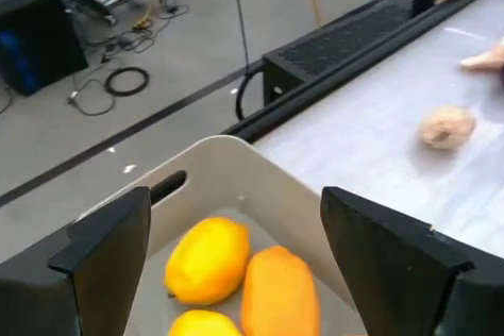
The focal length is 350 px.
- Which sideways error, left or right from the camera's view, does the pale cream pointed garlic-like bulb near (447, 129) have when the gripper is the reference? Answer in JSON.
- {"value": "right"}
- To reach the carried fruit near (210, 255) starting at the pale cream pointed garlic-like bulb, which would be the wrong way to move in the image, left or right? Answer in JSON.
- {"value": "right"}
